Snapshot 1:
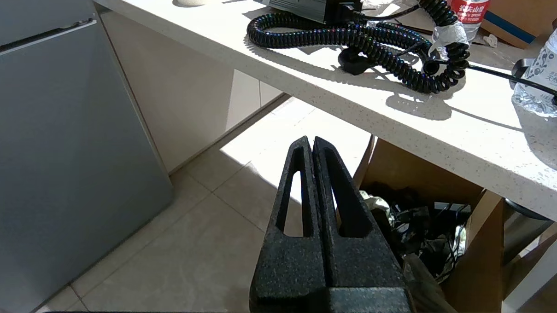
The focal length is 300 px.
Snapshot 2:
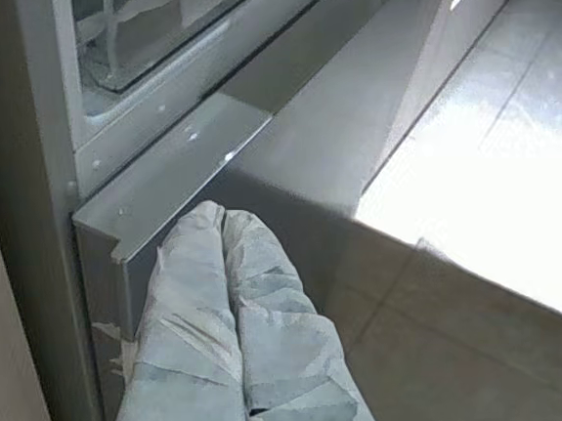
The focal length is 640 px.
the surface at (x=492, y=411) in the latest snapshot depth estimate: 121 cm
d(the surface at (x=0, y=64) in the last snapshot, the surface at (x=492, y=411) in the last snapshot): 112 cm
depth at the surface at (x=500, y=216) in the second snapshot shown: 159 cm
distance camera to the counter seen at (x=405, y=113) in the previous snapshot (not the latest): 38 cm
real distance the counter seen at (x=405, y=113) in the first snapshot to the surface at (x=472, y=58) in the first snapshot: 21 cm
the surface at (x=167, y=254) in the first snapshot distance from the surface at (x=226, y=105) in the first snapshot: 63 cm
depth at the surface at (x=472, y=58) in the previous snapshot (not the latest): 48 cm
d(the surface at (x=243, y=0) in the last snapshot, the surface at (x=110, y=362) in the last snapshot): 33 cm
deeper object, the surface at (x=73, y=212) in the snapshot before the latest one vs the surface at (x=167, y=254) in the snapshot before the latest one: the surface at (x=167, y=254) in the snapshot before the latest one
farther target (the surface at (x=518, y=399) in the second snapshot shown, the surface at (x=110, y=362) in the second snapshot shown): the surface at (x=518, y=399) in the second snapshot shown
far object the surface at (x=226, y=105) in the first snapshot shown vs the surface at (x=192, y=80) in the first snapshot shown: the surface at (x=226, y=105) in the first snapshot shown
